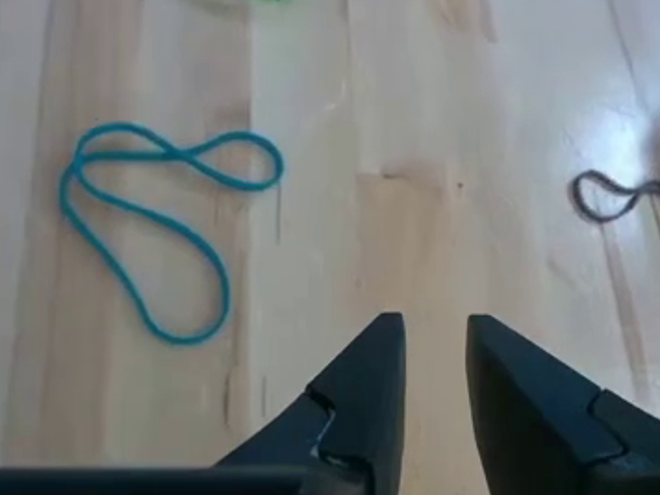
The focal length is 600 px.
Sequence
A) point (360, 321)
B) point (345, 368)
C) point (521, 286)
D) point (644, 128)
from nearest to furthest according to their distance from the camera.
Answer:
point (345, 368) → point (360, 321) → point (521, 286) → point (644, 128)

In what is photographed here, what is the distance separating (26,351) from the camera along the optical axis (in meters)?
0.19

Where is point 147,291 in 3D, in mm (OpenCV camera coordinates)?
(-60, 15, 209)

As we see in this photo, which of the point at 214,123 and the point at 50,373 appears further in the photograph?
the point at 214,123

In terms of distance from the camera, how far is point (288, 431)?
66mm

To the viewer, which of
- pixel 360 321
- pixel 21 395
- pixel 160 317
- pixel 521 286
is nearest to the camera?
pixel 21 395

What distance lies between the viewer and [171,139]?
232mm

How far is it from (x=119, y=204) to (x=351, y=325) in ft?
0.30

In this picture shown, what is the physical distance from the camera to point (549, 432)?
65mm

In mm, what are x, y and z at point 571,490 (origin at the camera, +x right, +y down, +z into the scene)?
(25, 25, 61)

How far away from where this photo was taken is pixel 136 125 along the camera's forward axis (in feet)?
0.75

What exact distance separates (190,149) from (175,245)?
0.128ft

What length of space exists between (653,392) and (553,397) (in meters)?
0.24

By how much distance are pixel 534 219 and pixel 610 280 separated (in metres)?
0.05

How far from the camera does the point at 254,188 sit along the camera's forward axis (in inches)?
9.29

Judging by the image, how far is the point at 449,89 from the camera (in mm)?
293

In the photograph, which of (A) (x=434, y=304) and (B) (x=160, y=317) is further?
(A) (x=434, y=304)

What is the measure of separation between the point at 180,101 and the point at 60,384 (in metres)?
0.11

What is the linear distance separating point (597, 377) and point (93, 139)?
227mm

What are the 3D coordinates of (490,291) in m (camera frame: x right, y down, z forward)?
(0.070, 0.019, 0.257)

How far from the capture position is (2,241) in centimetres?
19.9

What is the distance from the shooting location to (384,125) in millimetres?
270

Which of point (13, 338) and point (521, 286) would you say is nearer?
point (13, 338)
